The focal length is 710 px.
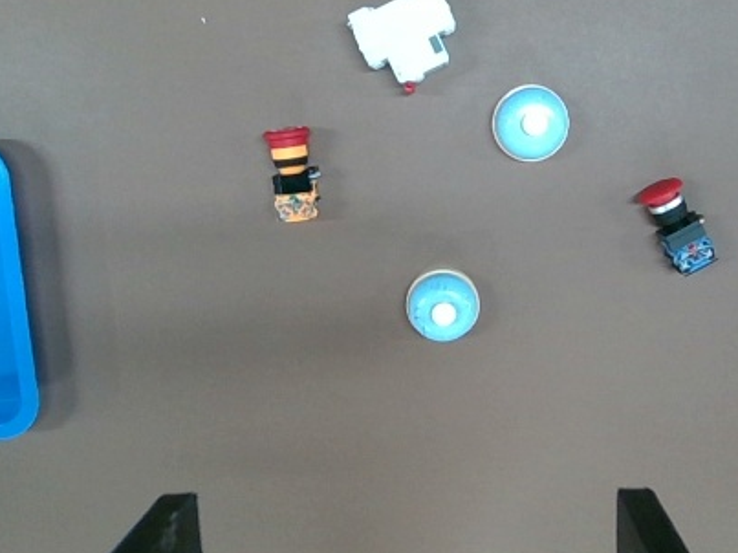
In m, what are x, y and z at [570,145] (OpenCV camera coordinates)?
(0.171, -0.111, 0.584)

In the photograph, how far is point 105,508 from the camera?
71.1 cm

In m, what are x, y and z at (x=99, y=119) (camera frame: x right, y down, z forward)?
(-0.228, -0.134, 0.629)

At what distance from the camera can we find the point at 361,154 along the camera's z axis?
0.608m

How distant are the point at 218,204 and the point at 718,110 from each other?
0.436m

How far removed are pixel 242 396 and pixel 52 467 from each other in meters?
0.197

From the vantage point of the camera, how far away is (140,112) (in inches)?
24.55

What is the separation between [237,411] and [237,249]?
15.0 cm

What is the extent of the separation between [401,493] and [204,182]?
336mm

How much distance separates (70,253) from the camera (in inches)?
25.93

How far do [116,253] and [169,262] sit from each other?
0.047 metres

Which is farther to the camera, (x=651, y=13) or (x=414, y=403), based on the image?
(x=414, y=403)

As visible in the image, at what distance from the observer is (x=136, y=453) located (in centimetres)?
69.4

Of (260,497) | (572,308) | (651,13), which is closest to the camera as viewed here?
(651,13)

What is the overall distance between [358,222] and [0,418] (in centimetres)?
36.3

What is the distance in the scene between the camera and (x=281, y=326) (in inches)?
25.61

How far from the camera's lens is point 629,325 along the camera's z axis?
0.611m

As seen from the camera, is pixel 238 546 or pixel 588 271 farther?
pixel 238 546

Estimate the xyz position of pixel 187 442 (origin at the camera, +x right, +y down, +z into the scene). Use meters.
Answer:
(-0.165, 0.153, 0.686)

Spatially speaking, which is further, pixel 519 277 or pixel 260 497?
pixel 260 497

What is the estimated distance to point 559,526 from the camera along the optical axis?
0.661m

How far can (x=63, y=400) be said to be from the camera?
0.691 m

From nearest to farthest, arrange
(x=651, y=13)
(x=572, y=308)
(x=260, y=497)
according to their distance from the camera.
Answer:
1. (x=651, y=13)
2. (x=572, y=308)
3. (x=260, y=497)
